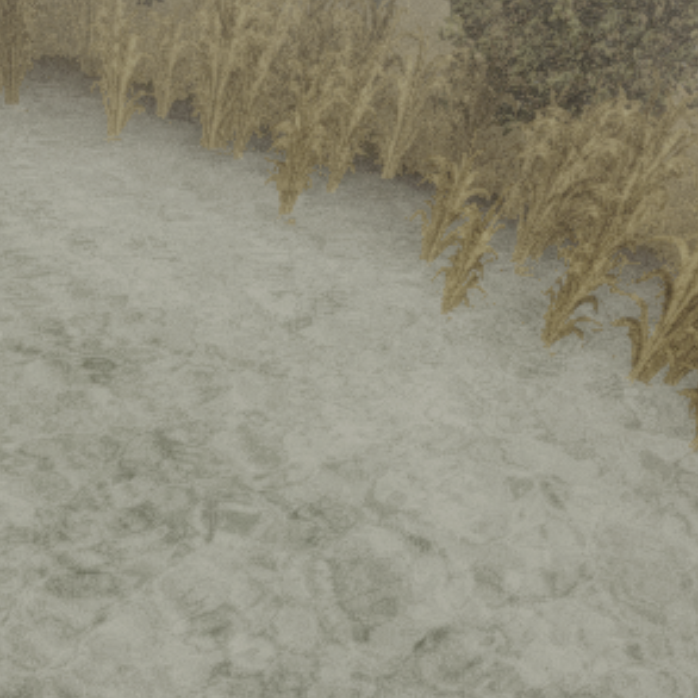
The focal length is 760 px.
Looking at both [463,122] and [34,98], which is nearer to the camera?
[34,98]

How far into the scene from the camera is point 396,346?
25.3ft

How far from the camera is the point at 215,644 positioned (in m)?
4.30

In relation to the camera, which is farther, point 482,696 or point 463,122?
point 463,122

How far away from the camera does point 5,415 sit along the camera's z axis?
5.45 m

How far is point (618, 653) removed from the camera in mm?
5156

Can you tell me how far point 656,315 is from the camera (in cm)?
961

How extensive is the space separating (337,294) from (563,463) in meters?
2.86

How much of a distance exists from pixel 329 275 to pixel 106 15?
16.5ft

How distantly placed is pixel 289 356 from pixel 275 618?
9.77 feet

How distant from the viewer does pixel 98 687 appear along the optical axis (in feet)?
12.6

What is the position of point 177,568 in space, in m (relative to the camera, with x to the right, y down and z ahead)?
(-1.11, 1.42, 4.70)

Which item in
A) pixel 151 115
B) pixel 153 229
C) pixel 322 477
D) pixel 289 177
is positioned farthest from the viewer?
pixel 151 115

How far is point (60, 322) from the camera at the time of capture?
6.60 meters

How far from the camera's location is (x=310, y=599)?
4805 millimetres

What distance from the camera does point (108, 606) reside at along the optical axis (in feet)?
14.1

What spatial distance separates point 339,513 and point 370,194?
585cm

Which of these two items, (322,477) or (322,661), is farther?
(322,477)

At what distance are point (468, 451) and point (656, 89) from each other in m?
5.36

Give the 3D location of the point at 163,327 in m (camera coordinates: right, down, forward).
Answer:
(-1.70, -0.18, 6.95)

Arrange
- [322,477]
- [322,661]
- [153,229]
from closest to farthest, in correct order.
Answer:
[322,661] → [322,477] → [153,229]

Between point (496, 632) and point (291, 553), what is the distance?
1446 mm

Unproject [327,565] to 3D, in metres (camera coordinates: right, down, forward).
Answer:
(-0.14, 1.49, 5.10)
